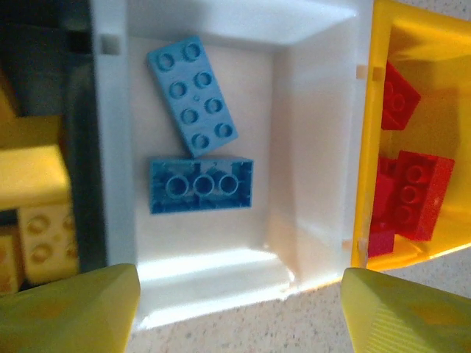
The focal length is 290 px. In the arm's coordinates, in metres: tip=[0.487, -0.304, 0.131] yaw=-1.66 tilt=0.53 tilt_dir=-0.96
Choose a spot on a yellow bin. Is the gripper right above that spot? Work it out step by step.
Yellow bin: at (441, 44)
Where the gripper would land: (182, 216)
Error right in the image ≈ 0.157 m
Error up in the image ≈ 0.102 m
Image right, in the arm's axes = (cos(yaw), sin(yaw)) = (cos(-1.66), sin(-1.66)) = (-0.089, -0.996)
Image up, in the arm's axes = (-sin(yaw), cos(yaw)) = (0.996, -0.089)
Move = error right × image right + error up × image up = 0.157 × (-0.089, -0.996) + 0.102 × (0.996, -0.089) = (0.088, -0.165) m
Goal = tip + move = (0.487, -0.304) + (0.088, -0.165) = (0.575, -0.469) m
Length of the move = √(0.088² + (-0.165)²) = 0.187 m
Lined up (within 0.02 m)? 0.187 ≥ 0.02, so no
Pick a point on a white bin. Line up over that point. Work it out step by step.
White bin: at (316, 110)
Where the gripper would land: (182, 216)
Error right in the image ≈ 0.073 m
Error up in the image ≈ 0.061 m
Image right, in the arm's axes = (cos(yaw), sin(yaw)) = (cos(-1.66), sin(-1.66)) = (-0.089, -0.996)
Image up, in the arm's axes = (-sin(yaw), cos(yaw)) = (0.996, -0.089)
Move = error right × image right + error up × image up = 0.073 × (-0.089, -0.996) + 0.061 × (0.996, -0.089) = (0.054, -0.078) m
Goal = tip + move = (0.487, -0.304) + (0.054, -0.078) = (0.541, -0.382) m
Length of the move = √(0.054² + (-0.078)²) = 0.095 m
Already lined up (within 0.02 m)? 0.095 ≥ 0.02, so no
